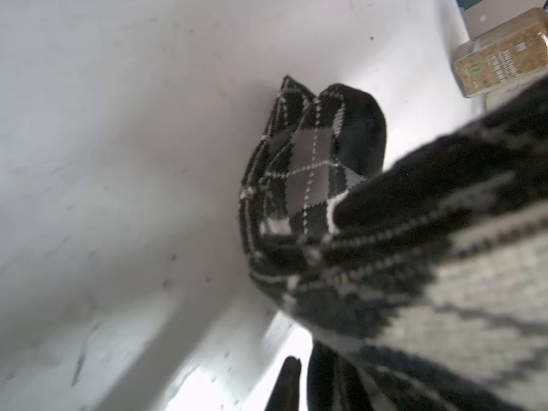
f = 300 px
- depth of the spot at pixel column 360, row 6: 22 centimeters
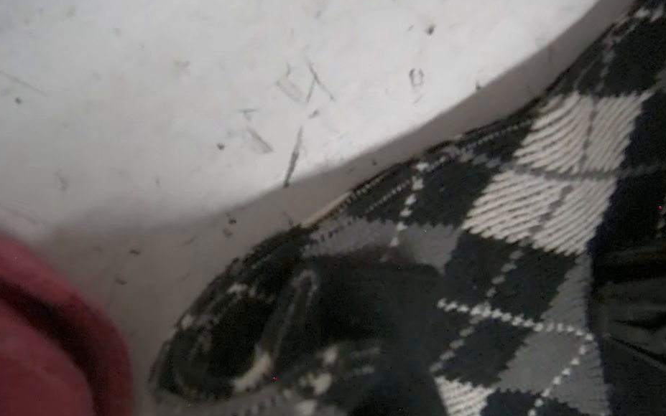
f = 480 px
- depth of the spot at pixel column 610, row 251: 12 centimeters
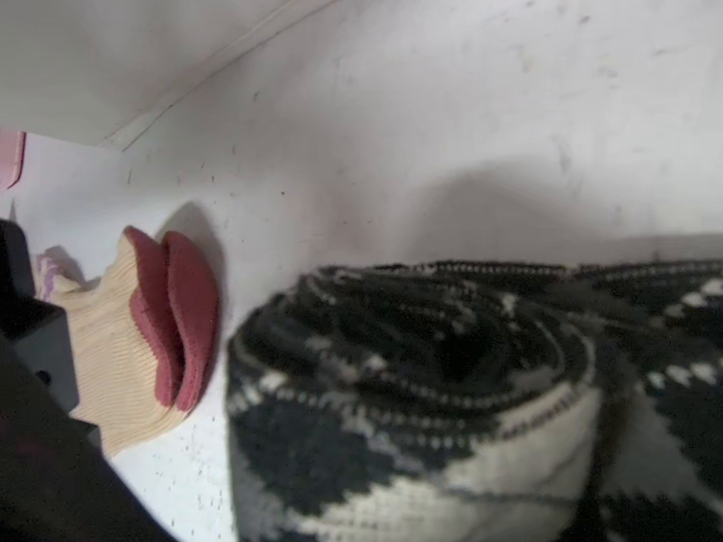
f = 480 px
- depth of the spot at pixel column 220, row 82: 21 centimeters
